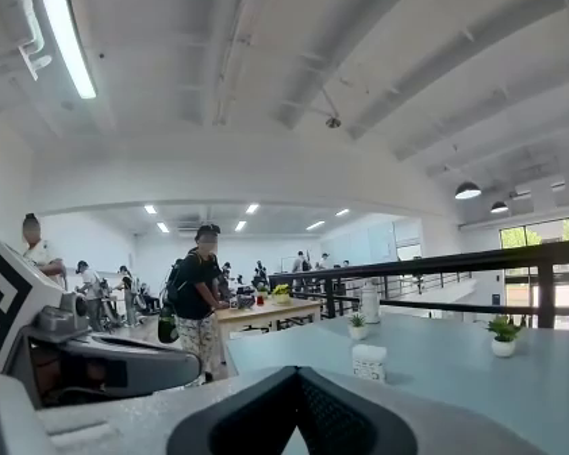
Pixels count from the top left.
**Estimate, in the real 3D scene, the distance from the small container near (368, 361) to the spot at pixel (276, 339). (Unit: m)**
0.5 meters.

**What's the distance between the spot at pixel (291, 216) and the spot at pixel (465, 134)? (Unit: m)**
4.7 meters.

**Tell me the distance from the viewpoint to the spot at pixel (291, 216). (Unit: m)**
5.7 meters.

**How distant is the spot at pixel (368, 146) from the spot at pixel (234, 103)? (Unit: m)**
3.0 meters.

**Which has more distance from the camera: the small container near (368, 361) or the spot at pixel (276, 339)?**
The spot at pixel (276, 339).

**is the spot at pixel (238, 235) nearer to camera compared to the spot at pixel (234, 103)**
No.

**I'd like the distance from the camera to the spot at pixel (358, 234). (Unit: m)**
5.8 meters.

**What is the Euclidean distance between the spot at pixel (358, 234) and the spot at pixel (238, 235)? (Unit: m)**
3.4 meters.

